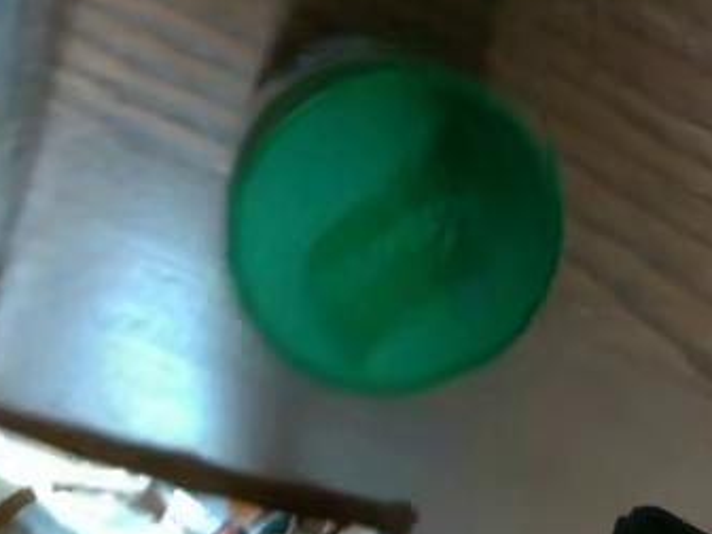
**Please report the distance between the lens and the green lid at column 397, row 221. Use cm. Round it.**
About 13 centimeters

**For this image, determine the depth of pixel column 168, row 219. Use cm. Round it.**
About 21 centimeters

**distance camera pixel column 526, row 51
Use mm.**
About 206 millimeters

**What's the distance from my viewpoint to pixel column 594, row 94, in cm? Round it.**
About 21 centimeters

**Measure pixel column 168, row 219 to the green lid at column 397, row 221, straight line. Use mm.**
About 104 millimeters

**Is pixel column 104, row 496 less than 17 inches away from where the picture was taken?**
Yes

